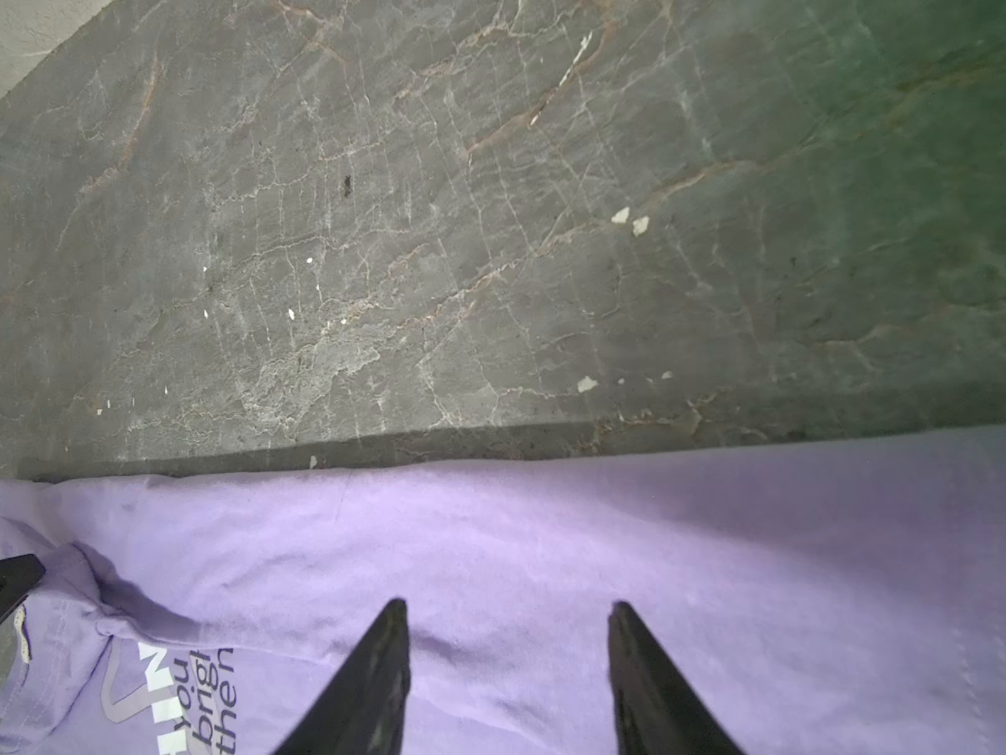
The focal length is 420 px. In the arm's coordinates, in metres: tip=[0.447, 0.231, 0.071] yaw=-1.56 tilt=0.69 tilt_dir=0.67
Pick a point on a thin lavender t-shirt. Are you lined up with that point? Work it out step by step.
Thin lavender t-shirt: pixel (856, 586)
Where the gripper would land, going straight down: (579, 545)
Offset right in the picture ≈ 0.075 m
Offset up in the picture ≈ -0.001 m
Picture right, in the arm's axes = (cos(yaw), sin(yaw)) = (cos(-1.56), sin(-1.56)) = (0.011, -1.000)
Picture up, in the arm's axes = (-sin(yaw), cos(yaw)) = (1.000, 0.011)
Move = offset right × picture right + offset up × picture up = 0.075 × (0.011, -1.000) + (-0.001) × (1.000, 0.011) = (0.000, -0.075) m
New position = tip + move = (0.447, 0.231) + (0.000, -0.075) = (0.447, 0.156) m
Length of the move = √(0.000² + (-0.075)²) = 0.075 m
Lined up (within 0.02 m)? 0.075 ≥ 0.02, so no
